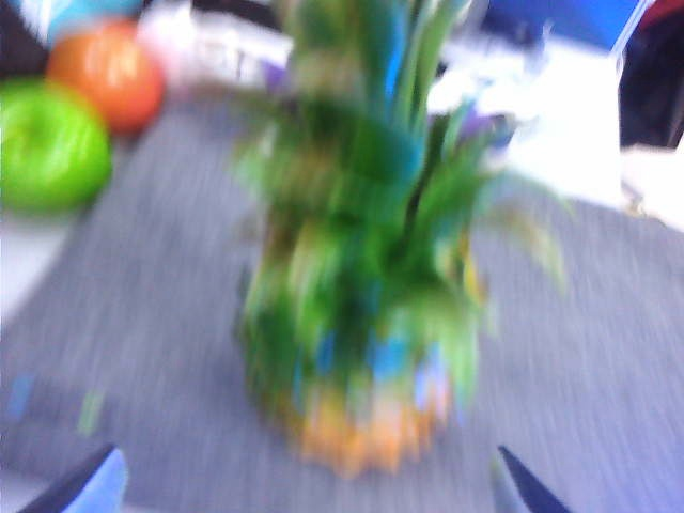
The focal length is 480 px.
[request] How far away from the viewer does the spot at (525,471) sit? A rough figure will do.
[reply] 9cm
[request] What is the depth value of the spot at (5,289)? A rough figure will do.
[reply] 26cm
[request] Quick one: depth of the spot at (389,83)? A rough figure will do.
[reply] 13cm
[request] The spot at (499,428) — depth? A rough figure will do.
[reply] 26cm
[request] For the log: distance between the spot at (389,83) and the spot at (5,289)? A rough figure will do.
[reply] 25cm
[request] What is the depth value of the spot at (9,214)? A rough figure will do.
[reply] 30cm
[request] I want to know how far the spot at (202,237) is from the camera. A rough figure will do.
[reply] 30cm
